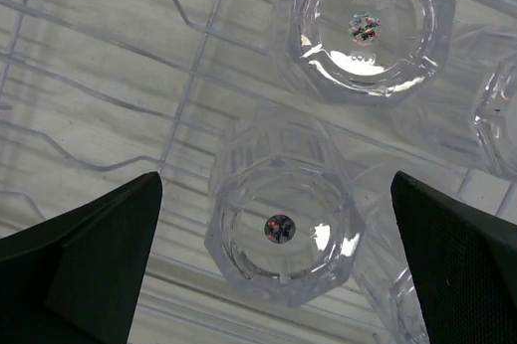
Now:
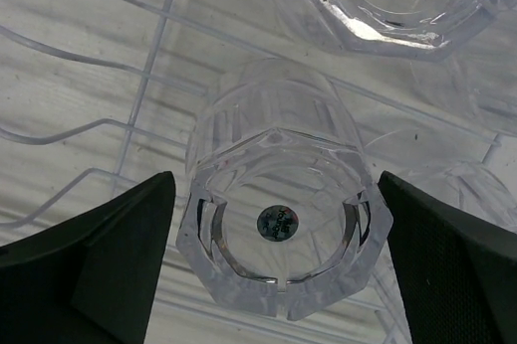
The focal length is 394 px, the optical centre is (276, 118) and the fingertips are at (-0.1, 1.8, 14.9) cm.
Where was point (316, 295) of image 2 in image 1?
[310, 287]
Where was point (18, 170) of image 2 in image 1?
[65, 201]
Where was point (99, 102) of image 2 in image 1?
[135, 144]
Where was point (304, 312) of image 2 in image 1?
[301, 300]
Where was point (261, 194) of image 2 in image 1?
[267, 206]
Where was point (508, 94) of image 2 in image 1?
[457, 134]
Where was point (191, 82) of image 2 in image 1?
[212, 126]
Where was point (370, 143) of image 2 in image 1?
[357, 176]
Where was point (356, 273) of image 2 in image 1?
[339, 269]
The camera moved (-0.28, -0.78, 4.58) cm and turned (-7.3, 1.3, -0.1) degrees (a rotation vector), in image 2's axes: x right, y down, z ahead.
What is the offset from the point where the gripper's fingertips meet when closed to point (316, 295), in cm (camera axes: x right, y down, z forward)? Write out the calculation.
Match in image 1: (310, 287)
Lens distortion: small
Corrected for the turn = (310, 287) rotated by (7.3, -1.3, 0.1) degrees = (299, 230)
Disparity in y = 230 - 295 = -65 px
Pixels from centre = 230 - 118 = 112 px
Depth = (focal length × move down - pixels from centre × move ahead) / disparity = (394 × (-0.78) - 112 × 4.58) / (-65) = (-307.32 - 512.96) / (-65) = -820.28 / (-65) = 12.6 cm
Right of the camera = (x - centre x) × depth / focal length = (316 - 276) × 12.6 / 394 = 1.3 cm
Down from the camera = (y - centre y) × depth / focal length = (295 - 118) × 12.6 / 394 = 5.7 cm
From the fingertips = (right, down, depth) - fingertips = (1.3, 5.7, 12.6) - (-0.1, 1.8, 14.9) = (1.4, 3.9, -2.3) cm
Between the fingers? maybe
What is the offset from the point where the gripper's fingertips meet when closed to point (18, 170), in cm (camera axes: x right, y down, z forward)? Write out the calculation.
Match in image 1: (65, 201)
Lens distortion: small
Corrected for the turn = (65, 201) rotated by (7.3, -1.3, 0.1) degrees = (57, 150)
Disparity in x = 57 - 18 = 39 px
Pixels from centre = 57 - 276 = -219 px
Depth = (focal length × move right - pixels from centre × move ahead) / disparity = (394 × (-0.28) - (-219) × 4.58) / 39 = (-110.32 - (-1003.02)) / 39 = 892.7 / 39 = 22.9 cm
Right of the camera ≈ -15.3 cm
Down from the camera ≈ 3.1 cm
From the fingertips = (right, down, depth) - fingertips = (-15.3, 3.1, 22.9) - (-0.1, 1.8, 14.9) = (-15.2, 1.3, 8.0) cm
Between the fingers? no
